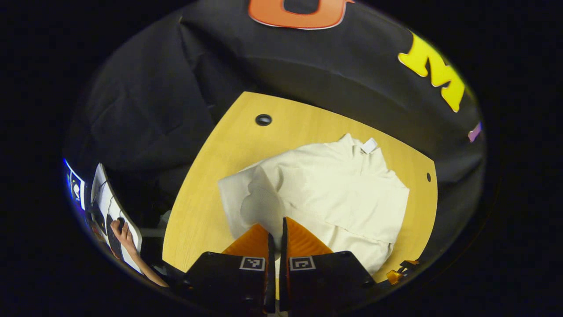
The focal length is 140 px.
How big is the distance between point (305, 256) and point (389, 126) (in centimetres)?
57.1

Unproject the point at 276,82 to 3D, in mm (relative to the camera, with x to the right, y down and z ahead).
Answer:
(-18, -302, 406)

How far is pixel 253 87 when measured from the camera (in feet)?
1.507

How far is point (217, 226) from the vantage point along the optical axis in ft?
0.904

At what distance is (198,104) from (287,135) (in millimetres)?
477

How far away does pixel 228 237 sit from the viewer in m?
0.266

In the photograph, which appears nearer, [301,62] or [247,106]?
[301,62]

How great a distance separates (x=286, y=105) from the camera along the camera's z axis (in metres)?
0.477

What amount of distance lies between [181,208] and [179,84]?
522 millimetres

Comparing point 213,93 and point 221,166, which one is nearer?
point 221,166

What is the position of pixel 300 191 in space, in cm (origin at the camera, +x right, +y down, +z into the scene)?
(4.4, 7.8, 32.1)

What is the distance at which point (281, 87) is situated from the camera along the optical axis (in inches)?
16.61

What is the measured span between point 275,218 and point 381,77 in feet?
1.514

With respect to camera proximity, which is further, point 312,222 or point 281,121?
point 281,121

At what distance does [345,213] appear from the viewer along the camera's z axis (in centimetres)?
30.6

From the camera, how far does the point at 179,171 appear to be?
2.687ft

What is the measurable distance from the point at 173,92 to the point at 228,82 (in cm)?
24.3

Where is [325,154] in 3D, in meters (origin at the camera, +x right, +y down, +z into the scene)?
(0.122, -0.022, 0.375)

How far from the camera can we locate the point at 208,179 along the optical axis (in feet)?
1.080

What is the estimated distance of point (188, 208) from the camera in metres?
0.284

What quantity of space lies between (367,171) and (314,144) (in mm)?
185
